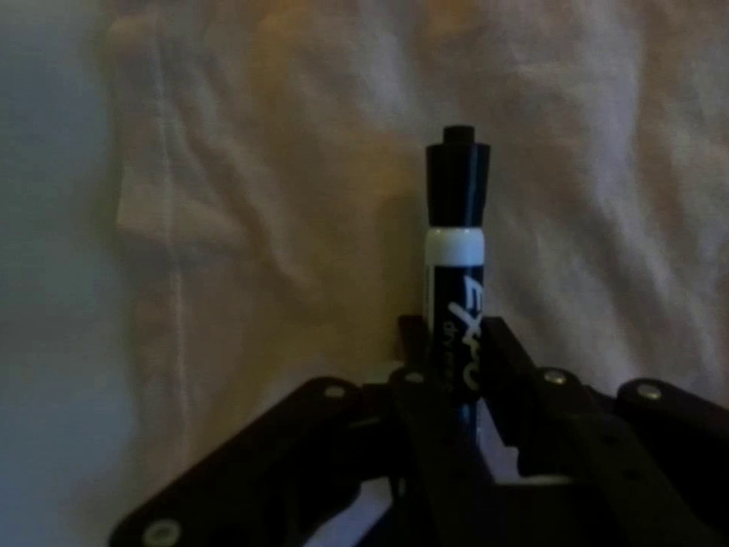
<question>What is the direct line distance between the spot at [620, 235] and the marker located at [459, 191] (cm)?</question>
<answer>4.9</answer>
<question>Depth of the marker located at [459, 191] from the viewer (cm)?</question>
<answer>15.2</answer>
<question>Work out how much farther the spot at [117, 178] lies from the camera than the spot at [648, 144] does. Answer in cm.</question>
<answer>5.9</answer>
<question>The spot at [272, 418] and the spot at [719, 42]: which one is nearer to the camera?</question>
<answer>spot at [272, 418]</answer>
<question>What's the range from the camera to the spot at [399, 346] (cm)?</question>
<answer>18.2</answer>
